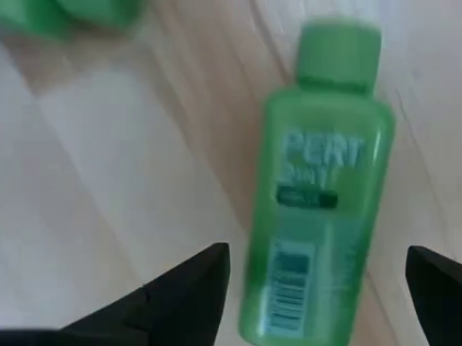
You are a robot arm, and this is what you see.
Tell me how far the end effector's fingertips are from the green Pert bottle @ 330,126.

4.1cm.

